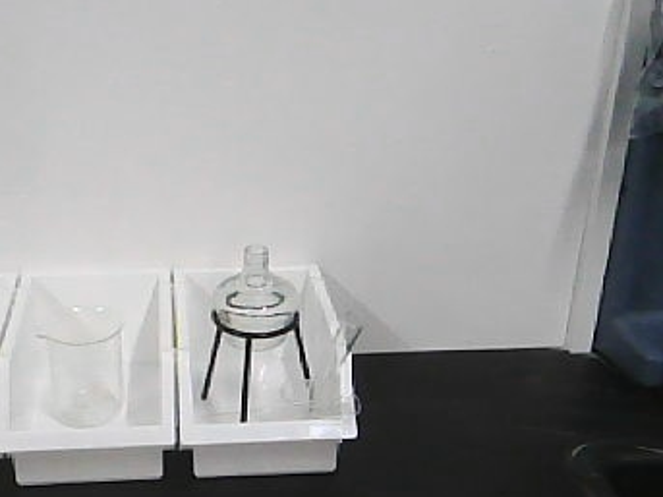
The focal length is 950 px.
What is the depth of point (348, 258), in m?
1.015
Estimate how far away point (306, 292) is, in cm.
100.2
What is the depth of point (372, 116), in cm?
95.1
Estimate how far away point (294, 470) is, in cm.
85.9
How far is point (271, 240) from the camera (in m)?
1.002
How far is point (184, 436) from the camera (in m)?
0.823
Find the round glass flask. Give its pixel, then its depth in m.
(252, 310), 0.873 m
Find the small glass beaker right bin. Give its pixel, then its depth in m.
(331, 368), 0.841 m
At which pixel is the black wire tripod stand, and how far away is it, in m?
(248, 337), 0.866 m
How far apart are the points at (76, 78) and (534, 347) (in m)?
0.585
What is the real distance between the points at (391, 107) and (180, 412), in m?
0.374
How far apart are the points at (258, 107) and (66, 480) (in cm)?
40.2
